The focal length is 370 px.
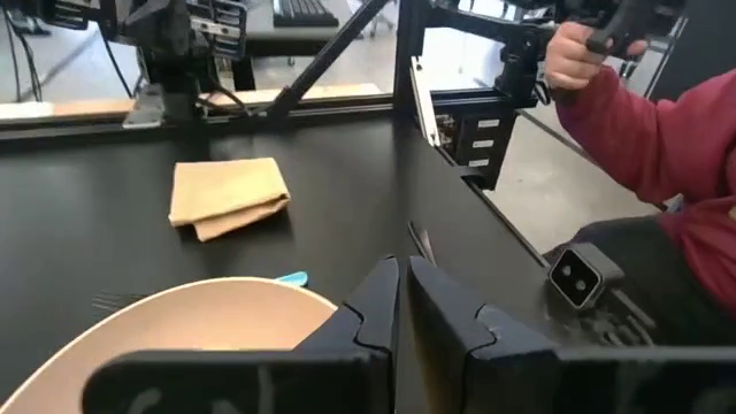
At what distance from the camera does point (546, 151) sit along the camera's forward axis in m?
2.181

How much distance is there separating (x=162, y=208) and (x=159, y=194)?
2.9cm

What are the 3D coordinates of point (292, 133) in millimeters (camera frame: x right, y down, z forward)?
(-121, -118, 577)

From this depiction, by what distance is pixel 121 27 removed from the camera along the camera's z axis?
1.093ft

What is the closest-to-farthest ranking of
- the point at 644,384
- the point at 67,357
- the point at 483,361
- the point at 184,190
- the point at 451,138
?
the point at 644,384 → the point at 483,361 → the point at 67,357 → the point at 184,190 → the point at 451,138

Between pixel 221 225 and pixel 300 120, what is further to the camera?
pixel 300 120

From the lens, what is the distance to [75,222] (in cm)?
39.6

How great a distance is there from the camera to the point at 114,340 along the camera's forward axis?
246 millimetres

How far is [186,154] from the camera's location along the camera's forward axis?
0.513 m

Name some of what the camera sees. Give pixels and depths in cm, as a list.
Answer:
- red sleeve [656,127]: 46.6 cm

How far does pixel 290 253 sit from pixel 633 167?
45.1cm

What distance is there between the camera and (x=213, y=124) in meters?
0.567

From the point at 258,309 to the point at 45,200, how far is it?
0.333 meters

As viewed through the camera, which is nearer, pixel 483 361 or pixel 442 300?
pixel 483 361

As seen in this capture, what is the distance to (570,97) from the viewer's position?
0.437m

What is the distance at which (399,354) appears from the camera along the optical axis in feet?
0.954

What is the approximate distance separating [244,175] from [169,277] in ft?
0.484

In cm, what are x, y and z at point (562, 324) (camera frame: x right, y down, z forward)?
(16.5, 9.8, 31.8)
